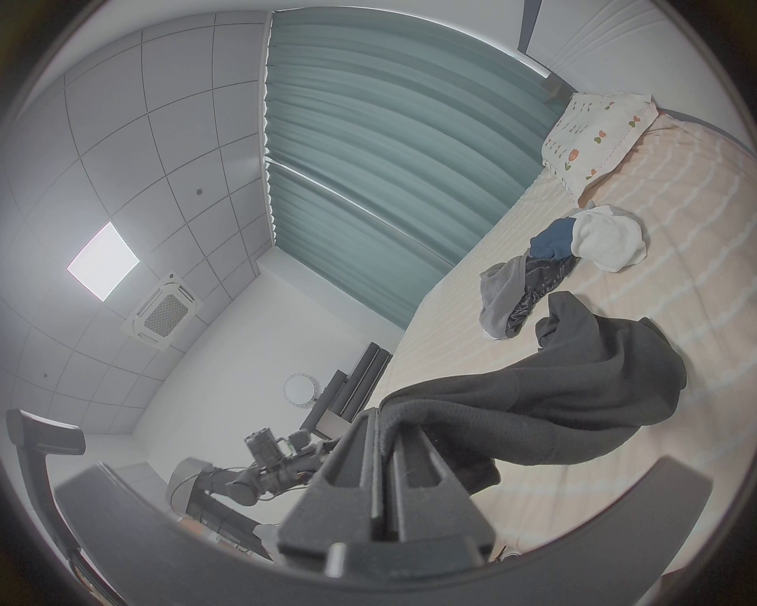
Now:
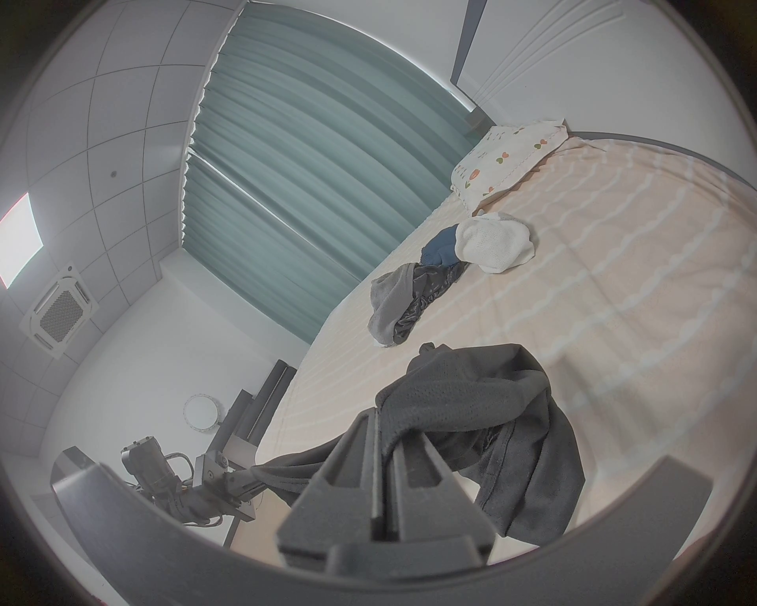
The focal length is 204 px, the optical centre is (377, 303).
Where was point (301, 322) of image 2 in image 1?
[394, 306]
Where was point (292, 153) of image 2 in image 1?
[370, 146]
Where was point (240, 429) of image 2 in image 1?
[334, 406]
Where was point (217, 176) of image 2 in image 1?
[299, 178]
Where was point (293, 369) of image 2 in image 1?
[387, 352]
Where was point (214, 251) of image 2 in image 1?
[307, 246]
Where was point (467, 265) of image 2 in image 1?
[579, 259]
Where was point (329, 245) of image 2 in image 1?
[418, 232]
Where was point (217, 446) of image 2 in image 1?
[312, 421]
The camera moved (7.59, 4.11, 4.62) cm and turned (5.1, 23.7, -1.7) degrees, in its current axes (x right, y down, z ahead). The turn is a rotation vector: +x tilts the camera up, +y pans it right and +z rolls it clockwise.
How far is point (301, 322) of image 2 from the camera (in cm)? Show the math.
In image 1: (394, 306)
Lens distortion: small
Without the rotation = (394, 306) rotated by (-5.1, -23.7, 1.7) degrees = (306, 324)
Disparity in x = 306 - 301 = 5 px, too small to triangulate
Depth by eye ≈ 281.4 cm
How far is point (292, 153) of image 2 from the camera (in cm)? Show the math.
In image 1: (370, 146)
Lens distortion: too large to triangulate
Depth by eye ≈ 139.5 cm
